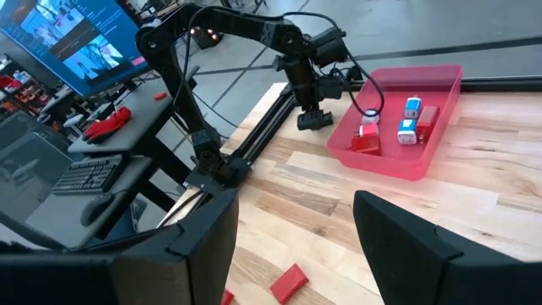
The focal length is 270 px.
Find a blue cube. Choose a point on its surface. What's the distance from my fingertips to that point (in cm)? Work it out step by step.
Where the fingertips would meet: at (297, 200), depth ≈ 10.9 cm
Blue cube: at (407, 138), depth ≈ 53.7 cm
Ahead = object depth − fingertip depth = 53.7 − 10.9 = 42.8 cm
Right of the fingertips ≈ 25.8 cm
Down from the fingertips ≈ -4.9 cm
Distance = √(ahead² + right² + down²) = √(42.8² + 25.8² + (-4.9)²) = 50.2 cm
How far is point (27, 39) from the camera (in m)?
1.076
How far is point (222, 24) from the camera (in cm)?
50.7
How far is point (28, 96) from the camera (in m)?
3.624
